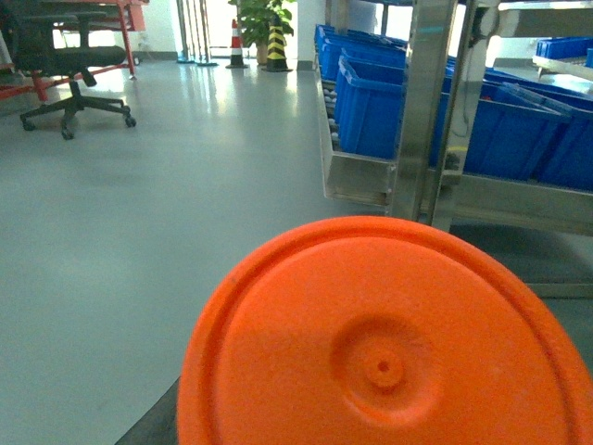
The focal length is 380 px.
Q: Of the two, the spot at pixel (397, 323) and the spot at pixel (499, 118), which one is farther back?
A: spot at pixel (499, 118)
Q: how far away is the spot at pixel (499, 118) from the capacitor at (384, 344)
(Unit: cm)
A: 86.8
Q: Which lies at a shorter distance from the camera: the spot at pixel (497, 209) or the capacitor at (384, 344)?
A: capacitor at (384, 344)
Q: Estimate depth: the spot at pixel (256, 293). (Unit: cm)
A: 8.4
